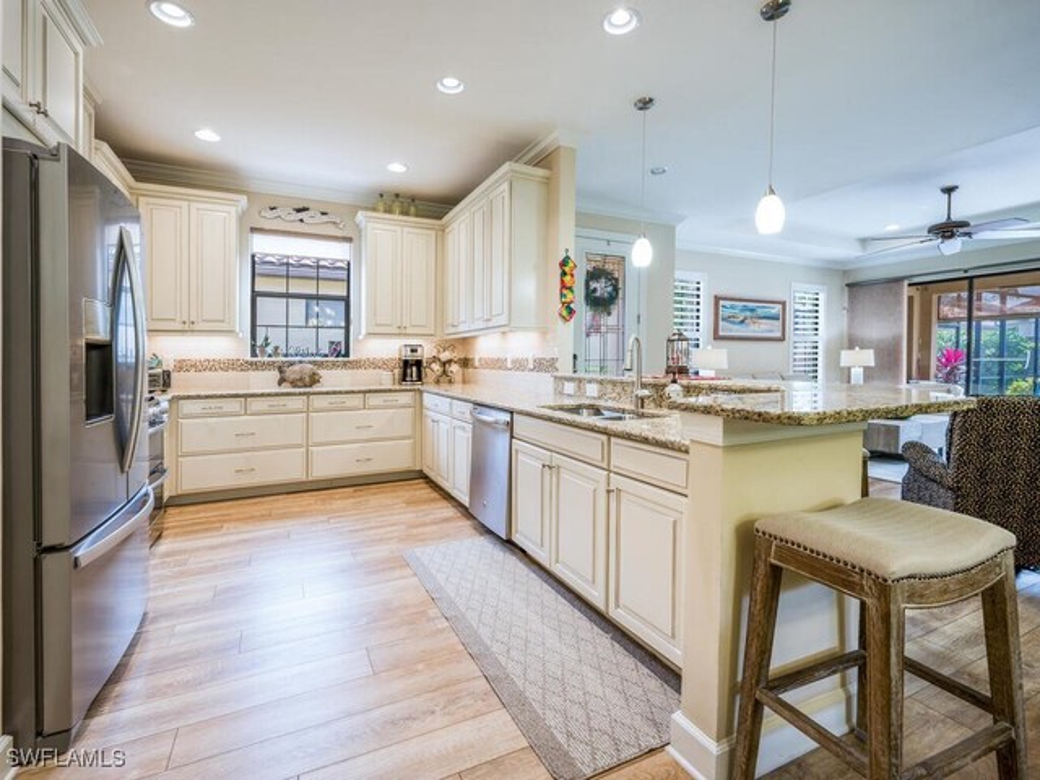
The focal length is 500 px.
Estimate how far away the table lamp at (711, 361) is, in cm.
436.7
